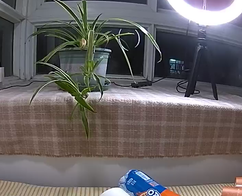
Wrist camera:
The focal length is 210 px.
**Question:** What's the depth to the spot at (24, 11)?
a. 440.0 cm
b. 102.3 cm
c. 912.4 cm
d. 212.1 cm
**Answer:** b. 102.3 cm

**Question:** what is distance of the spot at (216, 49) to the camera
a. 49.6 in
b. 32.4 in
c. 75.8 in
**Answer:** a. 49.6 in

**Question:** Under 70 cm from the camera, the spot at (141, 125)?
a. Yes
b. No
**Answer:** a. Yes

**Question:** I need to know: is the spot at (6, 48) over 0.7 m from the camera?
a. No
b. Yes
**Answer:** b. Yes

